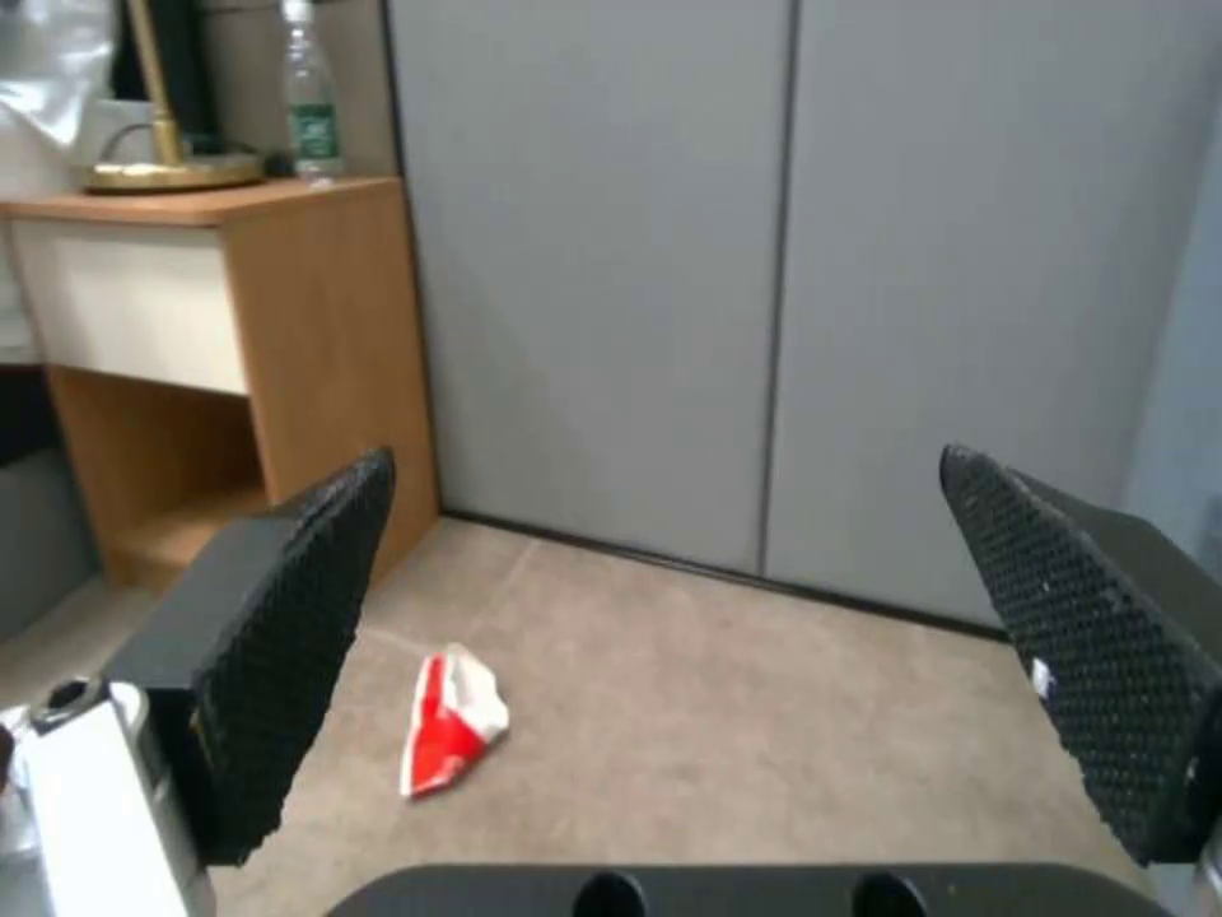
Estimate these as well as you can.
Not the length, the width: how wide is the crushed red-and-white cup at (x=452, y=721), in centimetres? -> Somewhere near 11.2 cm.
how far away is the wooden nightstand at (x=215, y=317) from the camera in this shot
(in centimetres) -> I'd estimate 72.1 cm.
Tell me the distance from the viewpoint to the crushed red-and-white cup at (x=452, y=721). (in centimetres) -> The depth is 70.1 cm.
